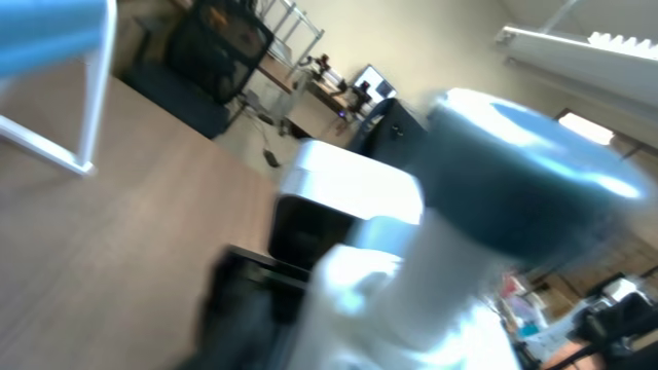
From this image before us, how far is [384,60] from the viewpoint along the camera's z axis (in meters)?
3.98

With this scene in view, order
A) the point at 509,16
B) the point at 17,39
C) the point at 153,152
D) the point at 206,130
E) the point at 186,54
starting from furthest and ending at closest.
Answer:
the point at 509,16 → the point at 186,54 → the point at 206,130 → the point at 153,152 → the point at 17,39

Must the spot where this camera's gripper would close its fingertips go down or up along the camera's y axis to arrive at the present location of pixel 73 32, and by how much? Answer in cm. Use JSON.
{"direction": "up", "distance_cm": 21.6}

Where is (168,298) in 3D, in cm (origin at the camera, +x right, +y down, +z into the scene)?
(-23.1, 16.9, 49.9)

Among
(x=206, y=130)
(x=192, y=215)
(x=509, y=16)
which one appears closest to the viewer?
(x=192, y=215)

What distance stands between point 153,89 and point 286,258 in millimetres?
1617

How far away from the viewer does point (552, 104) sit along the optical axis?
413.4 cm

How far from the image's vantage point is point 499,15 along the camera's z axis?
3.80 m

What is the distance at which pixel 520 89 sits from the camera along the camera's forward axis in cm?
407.9

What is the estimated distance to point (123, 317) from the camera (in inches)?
17.21

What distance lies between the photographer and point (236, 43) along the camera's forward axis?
6.038ft

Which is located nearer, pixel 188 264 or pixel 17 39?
pixel 17 39

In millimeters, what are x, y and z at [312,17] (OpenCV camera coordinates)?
(-108, -1905, 3761)

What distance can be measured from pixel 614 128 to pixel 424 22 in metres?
2.22

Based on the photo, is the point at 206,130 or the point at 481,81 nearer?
the point at 206,130

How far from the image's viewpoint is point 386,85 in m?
3.89

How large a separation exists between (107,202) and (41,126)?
187mm

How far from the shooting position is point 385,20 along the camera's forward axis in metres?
3.81

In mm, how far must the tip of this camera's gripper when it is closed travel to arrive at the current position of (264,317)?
38

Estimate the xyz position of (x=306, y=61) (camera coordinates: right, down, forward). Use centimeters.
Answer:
(-16.3, -139.0, 370.3)

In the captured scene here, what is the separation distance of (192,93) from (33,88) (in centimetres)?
118.7

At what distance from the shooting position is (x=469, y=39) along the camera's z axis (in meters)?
3.90

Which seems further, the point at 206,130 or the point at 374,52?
the point at 374,52

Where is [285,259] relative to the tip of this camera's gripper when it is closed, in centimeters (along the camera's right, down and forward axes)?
(-1.6, -0.3, 5.2)

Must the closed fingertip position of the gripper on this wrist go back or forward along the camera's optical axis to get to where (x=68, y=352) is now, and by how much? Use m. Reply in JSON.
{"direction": "forward", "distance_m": 0.274}

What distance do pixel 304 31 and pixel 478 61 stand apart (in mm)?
2101

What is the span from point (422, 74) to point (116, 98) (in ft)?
12.65
